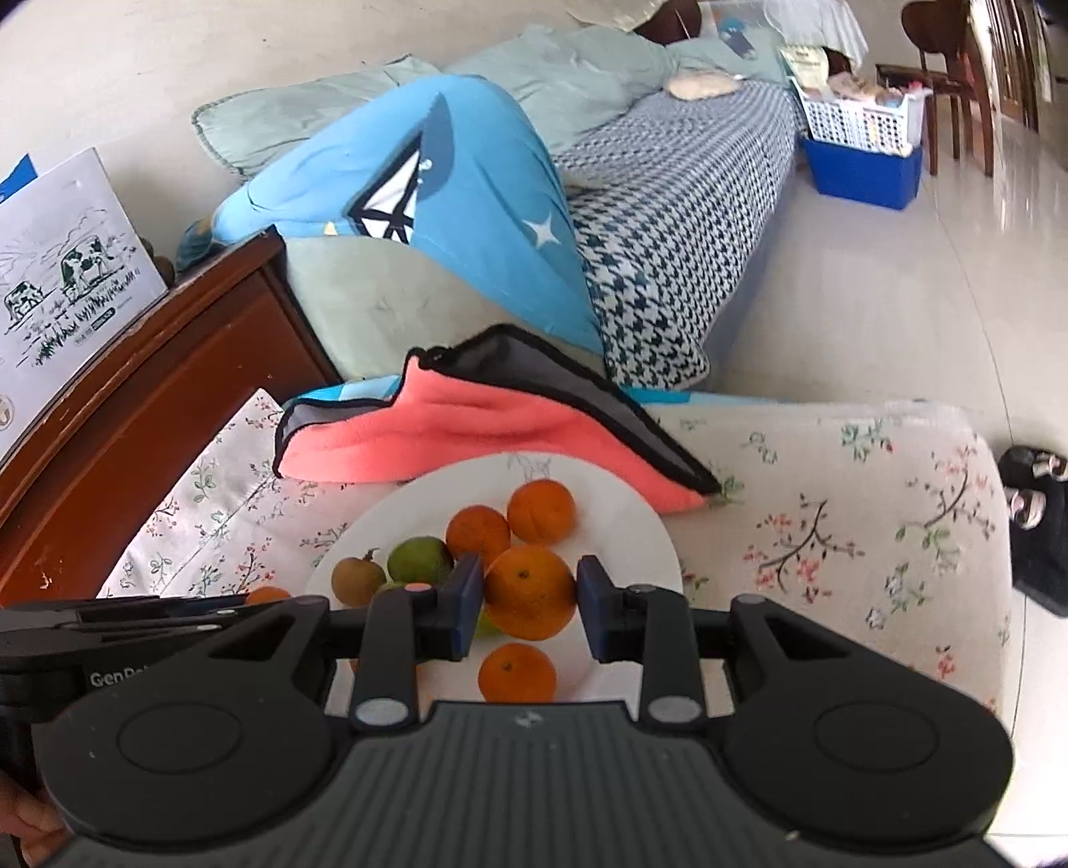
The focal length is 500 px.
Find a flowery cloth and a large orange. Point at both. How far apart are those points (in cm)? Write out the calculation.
Flowery cloth: at (869, 519), depth ≈ 19.3 cm
Large orange: at (528, 583), depth ≈ 13.2 cm
Offset in the image plane ≈ 16.1 cm
Depth offset = 19.3 - 13.2 = 6.1 cm
Total distance = sqrt(offset in the image plane^2 + depth offset^2) = sqrt(16.1^2 + 6.1^2) = 17.2 cm
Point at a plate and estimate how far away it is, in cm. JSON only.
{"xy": [621, 529], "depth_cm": 22.7}
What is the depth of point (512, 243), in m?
0.30
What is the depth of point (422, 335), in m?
0.41
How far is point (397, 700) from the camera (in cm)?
5.9
